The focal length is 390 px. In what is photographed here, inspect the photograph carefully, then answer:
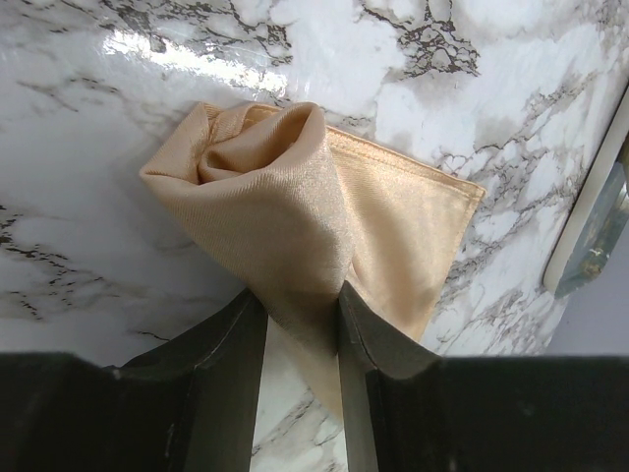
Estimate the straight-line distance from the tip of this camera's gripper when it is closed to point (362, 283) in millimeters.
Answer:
58

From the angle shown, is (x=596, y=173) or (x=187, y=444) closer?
(x=187, y=444)

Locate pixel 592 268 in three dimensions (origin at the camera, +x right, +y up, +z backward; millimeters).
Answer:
(457, -47, -633)

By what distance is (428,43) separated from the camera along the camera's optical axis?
0.164m

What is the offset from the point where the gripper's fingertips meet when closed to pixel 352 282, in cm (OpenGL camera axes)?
(2.4, -0.2, -4.1)

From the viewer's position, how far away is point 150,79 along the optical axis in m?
0.098

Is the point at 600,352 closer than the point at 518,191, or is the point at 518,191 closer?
the point at 518,191

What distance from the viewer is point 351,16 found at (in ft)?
0.434

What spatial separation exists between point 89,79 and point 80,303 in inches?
2.36

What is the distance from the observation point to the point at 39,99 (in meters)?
0.085

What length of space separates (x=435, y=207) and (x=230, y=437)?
0.565 ft

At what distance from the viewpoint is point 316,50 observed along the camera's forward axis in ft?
0.421

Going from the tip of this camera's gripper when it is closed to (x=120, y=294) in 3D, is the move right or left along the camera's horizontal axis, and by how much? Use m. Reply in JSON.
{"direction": "left", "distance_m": 0.053}

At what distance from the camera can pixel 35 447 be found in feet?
0.107

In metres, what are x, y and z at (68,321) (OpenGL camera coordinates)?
(-0.070, -0.023, -0.107)

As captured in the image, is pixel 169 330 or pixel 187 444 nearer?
pixel 187 444

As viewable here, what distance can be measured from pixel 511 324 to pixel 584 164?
0.620 ft

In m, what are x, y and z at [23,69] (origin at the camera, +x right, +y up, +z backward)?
(-0.063, 0.037, -0.081)

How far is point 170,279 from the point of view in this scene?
4.89 inches

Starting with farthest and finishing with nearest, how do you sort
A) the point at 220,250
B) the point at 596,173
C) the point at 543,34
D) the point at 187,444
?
1. the point at 596,173
2. the point at 543,34
3. the point at 220,250
4. the point at 187,444

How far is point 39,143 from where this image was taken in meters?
0.088

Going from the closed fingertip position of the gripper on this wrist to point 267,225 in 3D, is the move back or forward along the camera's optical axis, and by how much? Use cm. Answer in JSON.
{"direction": "back", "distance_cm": 3.9}

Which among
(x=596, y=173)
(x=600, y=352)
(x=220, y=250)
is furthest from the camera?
(x=600, y=352)

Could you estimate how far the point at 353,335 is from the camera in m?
0.090

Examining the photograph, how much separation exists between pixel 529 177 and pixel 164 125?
29.0 centimetres

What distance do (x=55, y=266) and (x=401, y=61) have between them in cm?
14.3

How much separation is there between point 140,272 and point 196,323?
0.101 ft
